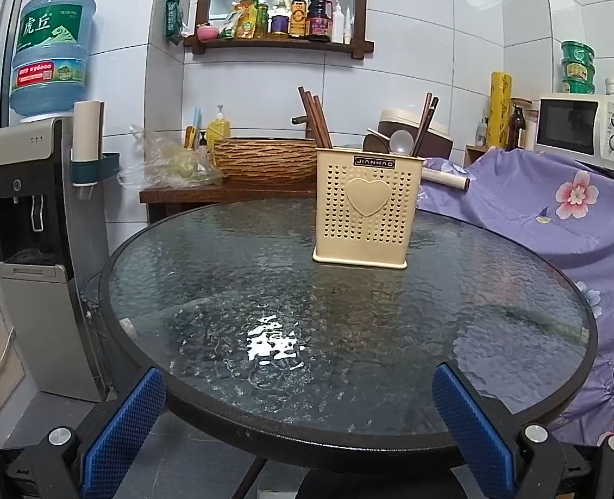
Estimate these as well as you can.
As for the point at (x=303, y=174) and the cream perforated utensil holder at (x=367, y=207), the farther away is the point at (x=303, y=174).
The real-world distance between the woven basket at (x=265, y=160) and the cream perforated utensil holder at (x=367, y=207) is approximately 0.604 m.
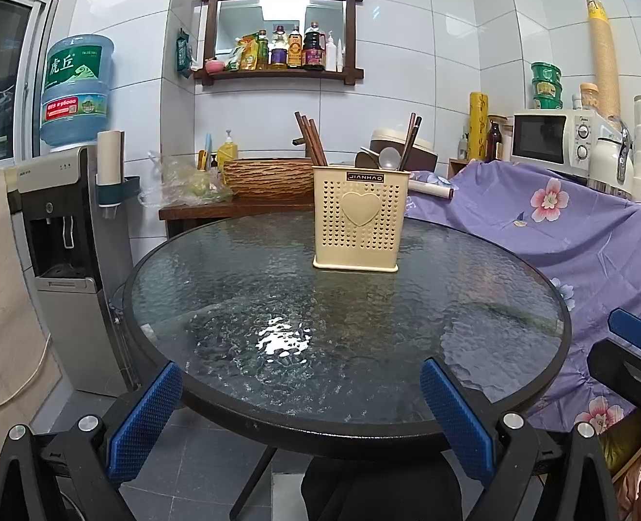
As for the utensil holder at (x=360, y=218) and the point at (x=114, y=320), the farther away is the point at (x=114, y=320).
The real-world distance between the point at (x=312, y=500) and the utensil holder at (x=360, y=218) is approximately 0.383 m.
